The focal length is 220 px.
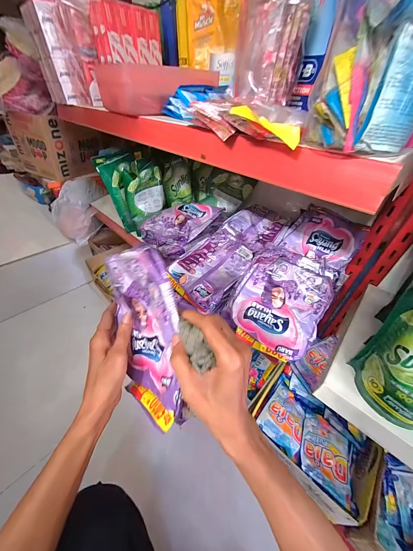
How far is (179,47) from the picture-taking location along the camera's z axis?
52.1cm

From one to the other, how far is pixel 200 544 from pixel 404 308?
0.972 meters

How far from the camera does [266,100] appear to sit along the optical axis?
36.4cm

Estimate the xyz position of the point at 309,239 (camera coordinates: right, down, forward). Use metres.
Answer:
(0.236, -0.081, 0.494)

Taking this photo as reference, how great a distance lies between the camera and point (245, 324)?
371 millimetres

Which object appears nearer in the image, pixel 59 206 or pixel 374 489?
pixel 374 489

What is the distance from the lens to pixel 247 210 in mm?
585

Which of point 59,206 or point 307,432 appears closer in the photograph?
point 307,432

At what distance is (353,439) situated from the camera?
48.7 centimetres

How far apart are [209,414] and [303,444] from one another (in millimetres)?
426

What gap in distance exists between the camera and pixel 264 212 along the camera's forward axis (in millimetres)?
593

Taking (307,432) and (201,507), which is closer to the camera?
(307,432)

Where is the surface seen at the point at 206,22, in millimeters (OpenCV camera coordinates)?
(0, -548, 464)

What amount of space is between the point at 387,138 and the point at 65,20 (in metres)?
0.681

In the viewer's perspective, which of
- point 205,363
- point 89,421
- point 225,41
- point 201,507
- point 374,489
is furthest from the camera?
point 201,507

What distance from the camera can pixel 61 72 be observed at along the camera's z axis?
1.761 ft

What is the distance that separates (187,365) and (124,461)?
0.558m

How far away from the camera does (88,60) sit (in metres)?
0.481

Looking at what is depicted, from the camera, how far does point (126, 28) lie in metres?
0.443

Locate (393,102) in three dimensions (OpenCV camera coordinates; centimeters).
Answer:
(14.3, -13.2, 16.5)

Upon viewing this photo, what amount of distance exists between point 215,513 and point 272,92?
3.836 ft

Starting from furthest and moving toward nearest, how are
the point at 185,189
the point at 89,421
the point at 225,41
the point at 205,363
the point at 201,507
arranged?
the point at 201,507, the point at 185,189, the point at 225,41, the point at 89,421, the point at 205,363

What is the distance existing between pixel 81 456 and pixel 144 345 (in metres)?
0.125
